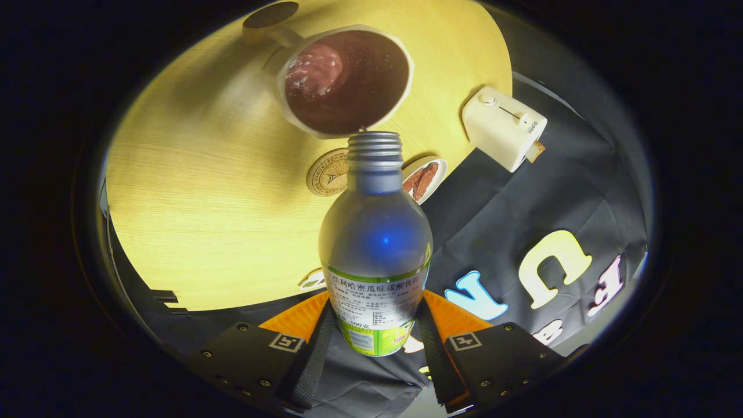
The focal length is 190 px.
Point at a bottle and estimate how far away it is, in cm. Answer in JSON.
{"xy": [375, 231], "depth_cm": 7.8}
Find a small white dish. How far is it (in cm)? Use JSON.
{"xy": [421, 163], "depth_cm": 38.7}
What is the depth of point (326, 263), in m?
0.090
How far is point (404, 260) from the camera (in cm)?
8.2
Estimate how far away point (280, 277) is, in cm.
40.4
